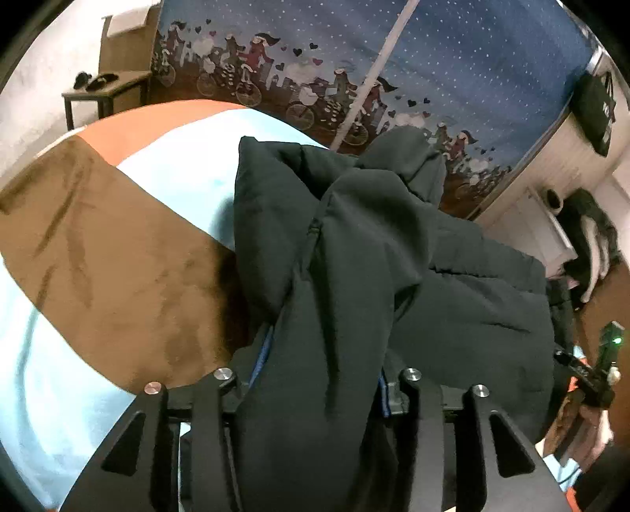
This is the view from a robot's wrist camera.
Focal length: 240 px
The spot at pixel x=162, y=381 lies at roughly 0.14 m from the camera.
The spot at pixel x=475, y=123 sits 0.60 m from the camera.
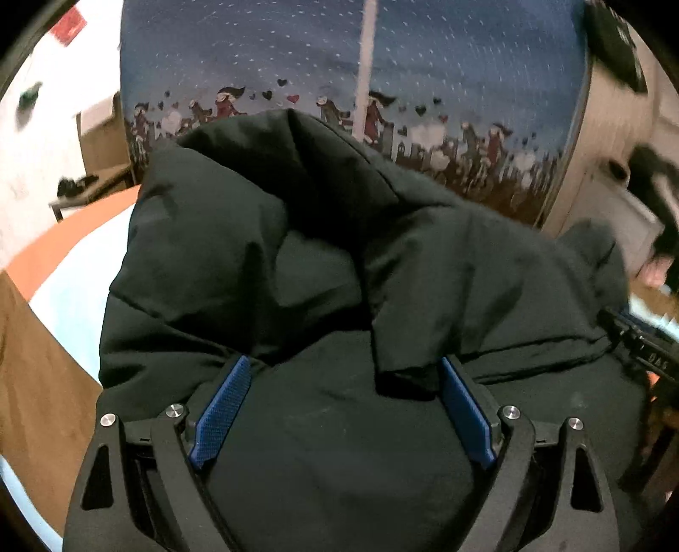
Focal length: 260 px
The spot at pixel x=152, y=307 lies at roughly 0.09 m from the camera.
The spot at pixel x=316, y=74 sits 0.46 m from the camera.
